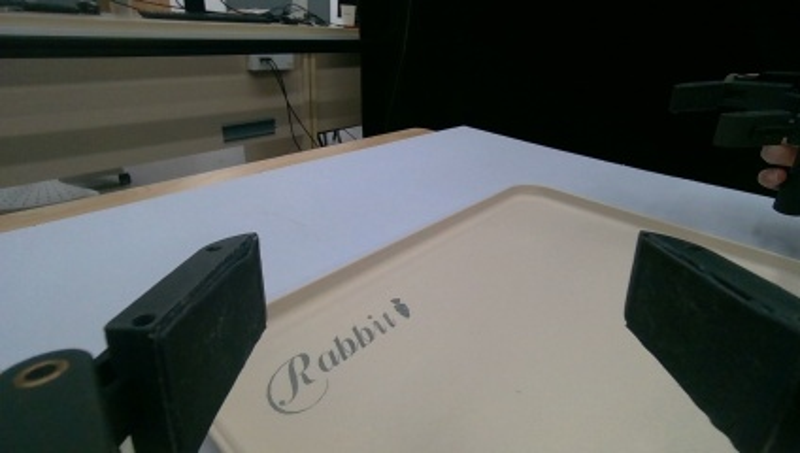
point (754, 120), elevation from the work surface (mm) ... 112
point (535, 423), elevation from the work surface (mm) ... 0
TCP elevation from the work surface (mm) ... 104
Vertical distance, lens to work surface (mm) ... 161
